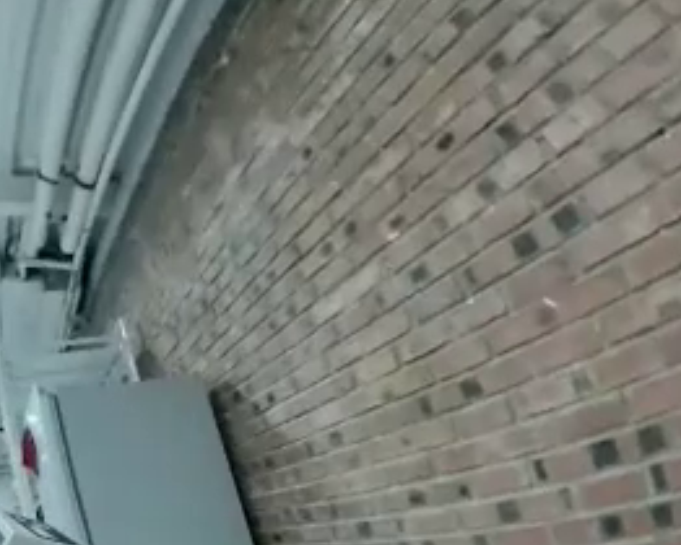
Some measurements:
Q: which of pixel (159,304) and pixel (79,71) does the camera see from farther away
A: pixel (159,304)
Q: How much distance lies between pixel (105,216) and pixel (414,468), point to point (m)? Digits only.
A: 2.09
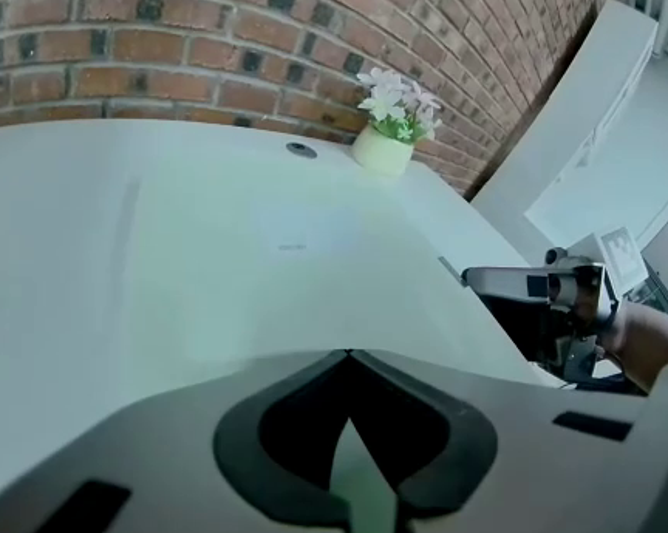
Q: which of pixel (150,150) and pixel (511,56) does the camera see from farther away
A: pixel (511,56)
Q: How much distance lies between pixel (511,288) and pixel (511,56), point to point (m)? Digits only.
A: 0.87
